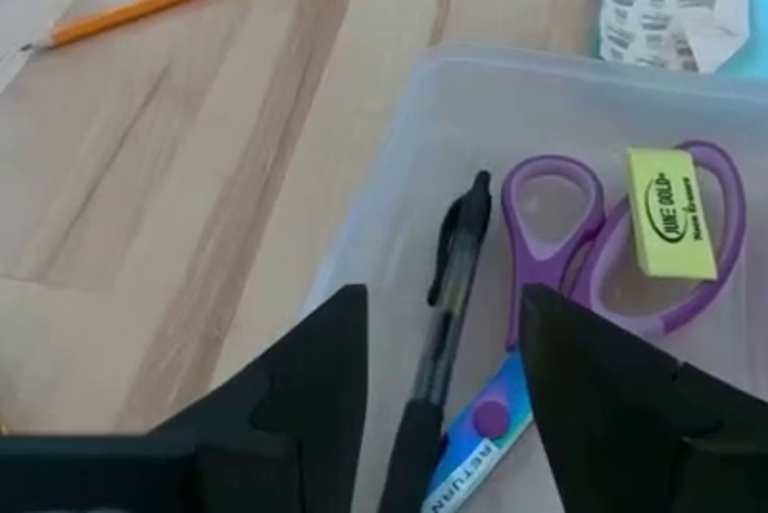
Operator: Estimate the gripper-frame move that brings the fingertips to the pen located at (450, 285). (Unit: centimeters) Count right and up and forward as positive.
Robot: [1.0, -3.7, 7.7]
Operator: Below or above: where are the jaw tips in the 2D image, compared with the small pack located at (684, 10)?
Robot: Below
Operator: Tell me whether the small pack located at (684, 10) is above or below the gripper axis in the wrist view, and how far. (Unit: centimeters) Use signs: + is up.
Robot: 4.0
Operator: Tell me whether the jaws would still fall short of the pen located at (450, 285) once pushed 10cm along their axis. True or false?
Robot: False
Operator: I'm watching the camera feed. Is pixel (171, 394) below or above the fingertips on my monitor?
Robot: Below
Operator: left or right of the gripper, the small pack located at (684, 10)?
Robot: right
